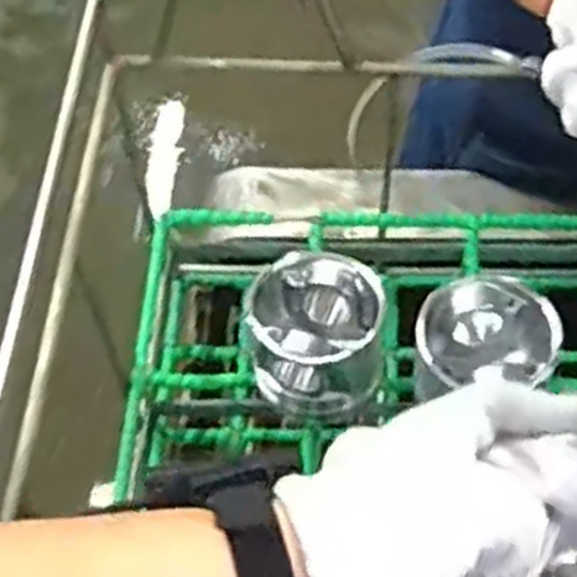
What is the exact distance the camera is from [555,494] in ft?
1.28

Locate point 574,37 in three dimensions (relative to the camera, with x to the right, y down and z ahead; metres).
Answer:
(0.190, -0.166, 0.609)

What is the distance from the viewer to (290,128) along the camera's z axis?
190.7cm

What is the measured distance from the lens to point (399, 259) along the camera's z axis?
84.1cm

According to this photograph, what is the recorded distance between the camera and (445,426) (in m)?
0.41

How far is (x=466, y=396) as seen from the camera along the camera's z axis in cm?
41.8

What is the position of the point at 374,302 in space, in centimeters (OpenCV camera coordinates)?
(6.2, 1.0, 67.6)

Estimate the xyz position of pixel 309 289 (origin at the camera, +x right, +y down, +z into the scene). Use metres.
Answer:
(0.016, 0.000, 0.679)

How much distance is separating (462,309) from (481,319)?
17mm

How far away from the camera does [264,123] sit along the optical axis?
1935 mm

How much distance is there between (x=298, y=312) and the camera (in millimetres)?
687

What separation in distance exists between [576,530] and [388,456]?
0.277 feet

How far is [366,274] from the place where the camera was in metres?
0.67

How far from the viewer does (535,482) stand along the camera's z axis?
1.291 ft

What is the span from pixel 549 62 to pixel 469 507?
0.34 meters

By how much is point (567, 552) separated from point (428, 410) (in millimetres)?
82
